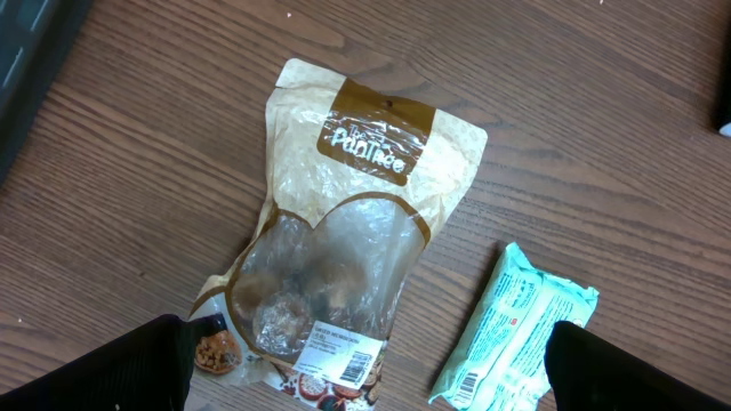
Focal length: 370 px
Is the packet at (515, 331) farther from the gripper's fingertips than 0.3m, taking the shortest straight path? Return JSON.
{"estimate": false}

Hey, how would you shift the white barcode label at (342, 349) so it ends up where the packet at (515, 331) is? Use the camera's left/right, up/down and forward/back. Give it in m. Use signs: + is right and down and forward. Return JSON.
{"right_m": 0.119, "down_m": -0.004, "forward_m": 0.021}

